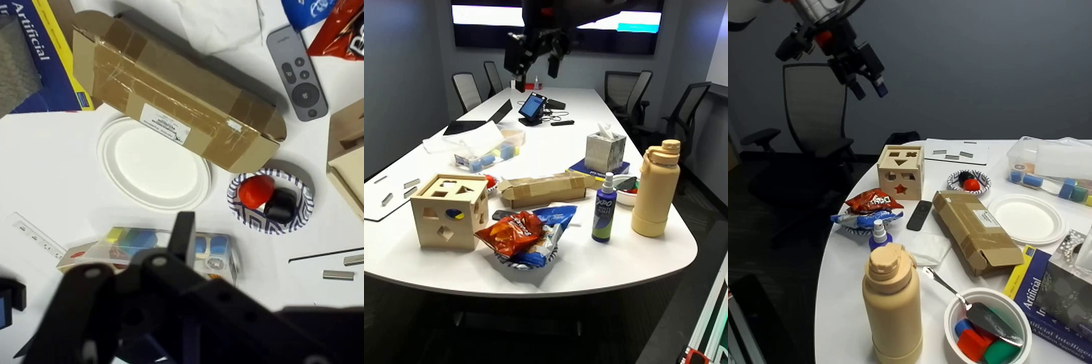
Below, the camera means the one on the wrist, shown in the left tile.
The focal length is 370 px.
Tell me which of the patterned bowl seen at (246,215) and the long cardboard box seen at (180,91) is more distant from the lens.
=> the patterned bowl
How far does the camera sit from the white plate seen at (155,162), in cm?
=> 69.2 centimetres
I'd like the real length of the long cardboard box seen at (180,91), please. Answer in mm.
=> 303 millimetres
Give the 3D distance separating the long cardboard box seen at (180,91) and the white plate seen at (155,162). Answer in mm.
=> 229 millimetres
